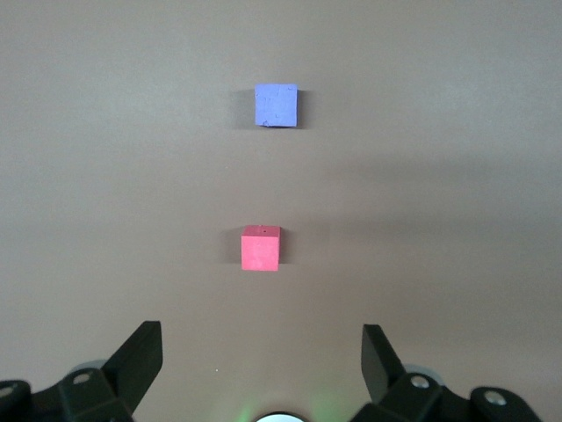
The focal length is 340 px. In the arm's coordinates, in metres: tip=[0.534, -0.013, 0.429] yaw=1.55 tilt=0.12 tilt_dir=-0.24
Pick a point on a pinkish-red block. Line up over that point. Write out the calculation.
Pinkish-red block: at (260, 239)
Going straight down, the gripper lands at: (284, 200)
Offset right in the image ≈ -0.038 m
Offset up in the image ≈ -0.055 m
Image right, in the arm's axes = (cos(yaw), sin(yaw)) = (cos(1.55), sin(1.55)) = (0.021, 1.000)
Image up, in the arm's axes = (-sin(yaw), cos(yaw)) = (-1.000, 0.021)
Move = offset right * image right + offset up * image up = -0.038 * (0.021, 1.000) + (-0.055) * (-1.000, 0.021) = (0.054, -0.039) m
Goal = tip + move = (0.534, -0.013) + (0.054, -0.039) = (0.588, -0.052) m
Length of the move = sqrt(0.054^2 + (-0.039)^2) = 0.067 m
Already lined up (within 0.02 m)? 0.067 >= 0.02, so no
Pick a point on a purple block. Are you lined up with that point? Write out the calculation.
Purple block: at (276, 98)
Going straight down, the gripper lands at: (284, 200)
Offset right in the image ≈ -0.007 m
Offset up in the image ≈ 0.160 m
Image right, in the arm's axes = (cos(yaw), sin(yaw)) = (cos(1.55), sin(1.55)) = (0.021, 1.000)
Image up, in the arm's axes = (-sin(yaw), cos(yaw)) = (-1.000, 0.021)
Move = offset right * image right + offset up * image up = -0.007 * (0.021, 1.000) + 0.160 * (-1.000, 0.021) = (-0.160, -0.004) m
Goal = tip + move = (0.534, -0.013) + (-0.160, -0.004) = (0.374, -0.017) m
Length of the move = sqrt((-0.160)^2 + (-0.004)^2) = 0.160 m
Lined up (within 0.02 m)? 0.160 >= 0.02, so no
